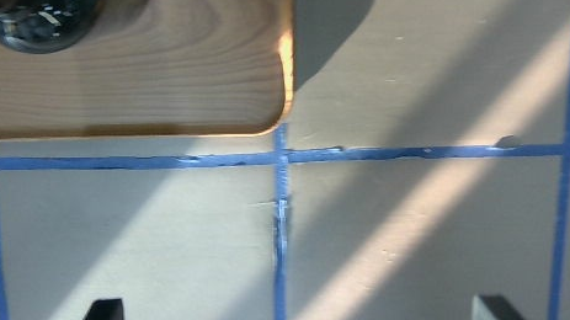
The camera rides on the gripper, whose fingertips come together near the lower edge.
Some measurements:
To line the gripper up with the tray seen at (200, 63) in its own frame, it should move 5.3 cm left and 6.0 cm up.
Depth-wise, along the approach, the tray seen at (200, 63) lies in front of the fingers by 30.4 cm.
